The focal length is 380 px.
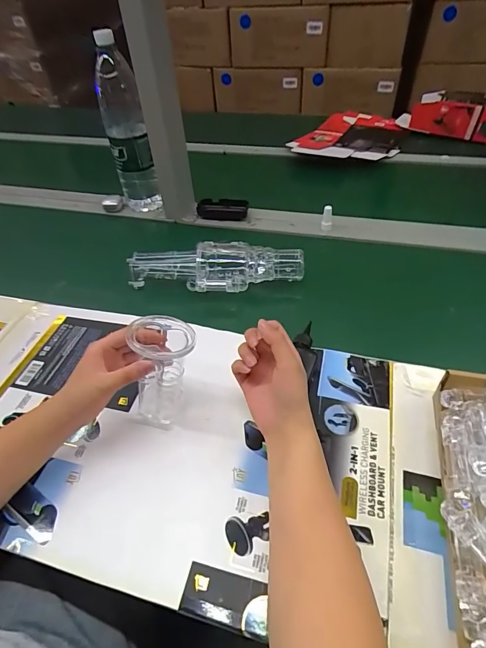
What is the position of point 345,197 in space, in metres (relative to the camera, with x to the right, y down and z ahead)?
(0.285, -0.353, 1.062)

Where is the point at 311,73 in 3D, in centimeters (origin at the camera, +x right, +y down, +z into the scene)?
(30.8, -112.2, 171.2)

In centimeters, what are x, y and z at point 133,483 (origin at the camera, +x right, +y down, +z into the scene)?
(-12.4, 18.0, 43.1)

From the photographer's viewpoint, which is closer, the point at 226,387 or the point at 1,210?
the point at 226,387

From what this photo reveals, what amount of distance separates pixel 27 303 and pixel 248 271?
382mm

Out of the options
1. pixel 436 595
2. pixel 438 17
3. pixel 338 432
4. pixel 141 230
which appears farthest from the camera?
pixel 438 17

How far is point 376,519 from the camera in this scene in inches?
15.41

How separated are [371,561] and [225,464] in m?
0.17

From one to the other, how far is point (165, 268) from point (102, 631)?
0.51m

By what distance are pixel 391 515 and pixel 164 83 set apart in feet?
2.51

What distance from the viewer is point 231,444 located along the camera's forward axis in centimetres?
45.4

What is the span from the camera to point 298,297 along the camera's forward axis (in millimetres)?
678

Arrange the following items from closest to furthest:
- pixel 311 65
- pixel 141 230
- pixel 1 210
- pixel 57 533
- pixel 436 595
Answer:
1. pixel 436 595
2. pixel 57 533
3. pixel 141 230
4. pixel 1 210
5. pixel 311 65

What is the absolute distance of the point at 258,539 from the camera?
0.38m

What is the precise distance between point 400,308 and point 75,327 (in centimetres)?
56.8

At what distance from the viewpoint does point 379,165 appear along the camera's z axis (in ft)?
3.30

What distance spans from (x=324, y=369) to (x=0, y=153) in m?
1.46

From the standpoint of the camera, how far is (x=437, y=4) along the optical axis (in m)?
1.31

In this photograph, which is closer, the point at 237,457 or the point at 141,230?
the point at 237,457

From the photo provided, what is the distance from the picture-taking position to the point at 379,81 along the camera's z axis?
163.6 centimetres

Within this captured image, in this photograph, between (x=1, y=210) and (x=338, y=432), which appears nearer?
(x=338, y=432)

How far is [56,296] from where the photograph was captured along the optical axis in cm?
66.8

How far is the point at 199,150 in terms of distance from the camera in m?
1.16
